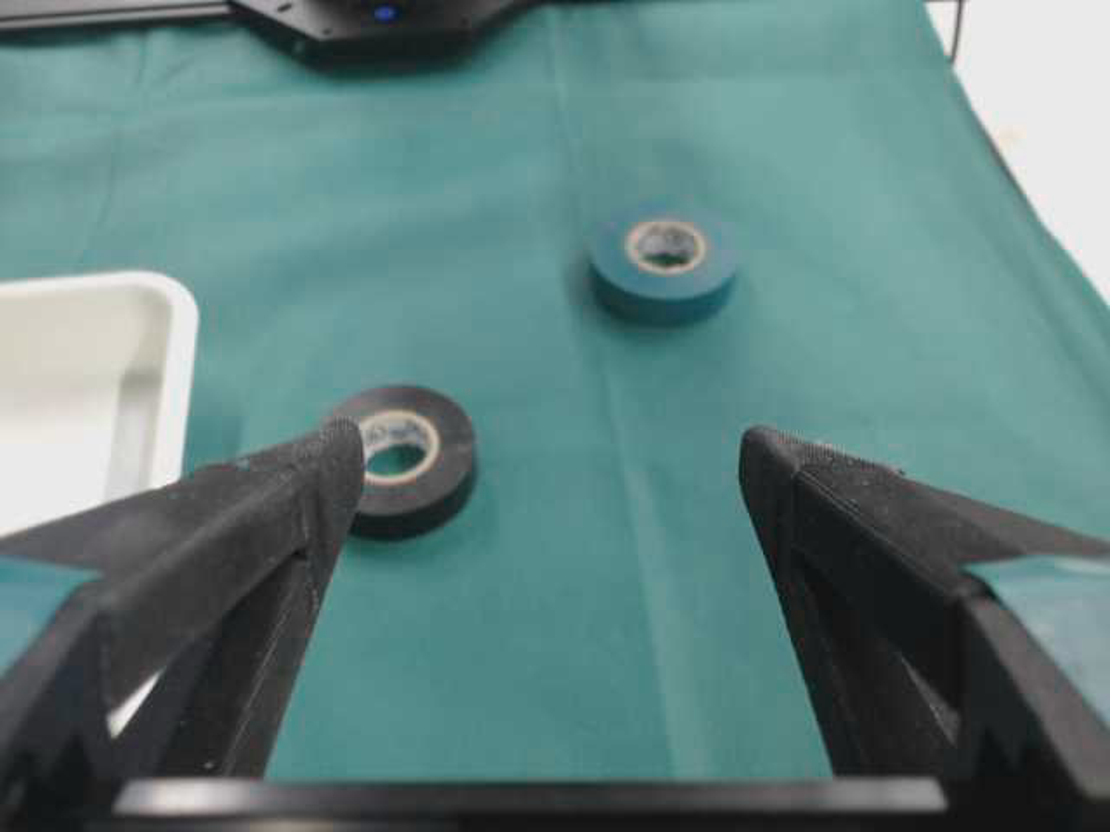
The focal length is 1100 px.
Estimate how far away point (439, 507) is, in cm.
43.1
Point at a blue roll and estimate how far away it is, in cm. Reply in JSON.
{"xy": [665, 259], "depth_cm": 53.0}
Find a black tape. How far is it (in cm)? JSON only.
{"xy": [413, 501], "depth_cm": 42.6}
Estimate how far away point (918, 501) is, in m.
0.123
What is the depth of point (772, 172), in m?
0.591
